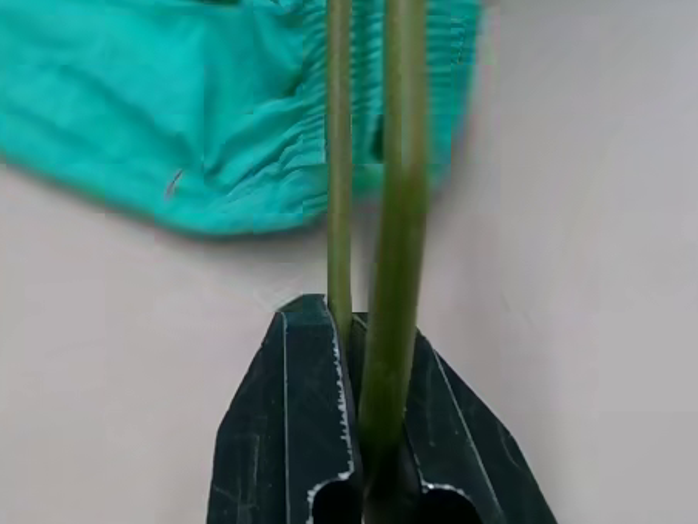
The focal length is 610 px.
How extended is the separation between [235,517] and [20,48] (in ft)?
0.551

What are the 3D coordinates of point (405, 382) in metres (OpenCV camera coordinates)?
(0.006, 0.013, 0.065)

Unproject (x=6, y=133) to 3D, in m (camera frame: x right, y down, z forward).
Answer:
(-0.094, -0.035, 0.160)

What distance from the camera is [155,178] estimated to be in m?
0.157

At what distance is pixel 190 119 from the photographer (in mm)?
160

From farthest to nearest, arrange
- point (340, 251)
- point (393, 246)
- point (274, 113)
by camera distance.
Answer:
point (274, 113) → point (340, 251) → point (393, 246)

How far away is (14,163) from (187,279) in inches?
2.35

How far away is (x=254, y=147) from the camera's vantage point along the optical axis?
0.153 meters

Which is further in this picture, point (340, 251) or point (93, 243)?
point (93, 243)

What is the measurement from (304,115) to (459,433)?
0.313 ft

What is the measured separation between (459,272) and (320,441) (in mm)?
100

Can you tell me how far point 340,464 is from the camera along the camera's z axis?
0.196ft

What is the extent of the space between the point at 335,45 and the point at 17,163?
106mm

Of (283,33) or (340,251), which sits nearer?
(340,251)

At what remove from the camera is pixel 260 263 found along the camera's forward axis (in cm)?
15.2

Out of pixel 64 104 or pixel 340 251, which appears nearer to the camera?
pixel 340 251

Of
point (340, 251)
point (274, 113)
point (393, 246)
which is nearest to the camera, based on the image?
point (393, 246)

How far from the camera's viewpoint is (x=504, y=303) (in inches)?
6.08

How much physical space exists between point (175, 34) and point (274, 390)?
134 millimetres

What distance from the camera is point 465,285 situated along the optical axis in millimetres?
155

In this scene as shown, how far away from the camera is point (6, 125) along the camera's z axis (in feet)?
0.529

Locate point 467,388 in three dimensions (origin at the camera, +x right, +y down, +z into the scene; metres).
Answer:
(0.014, 0.015, 0.072)

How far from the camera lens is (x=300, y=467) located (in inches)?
2.33
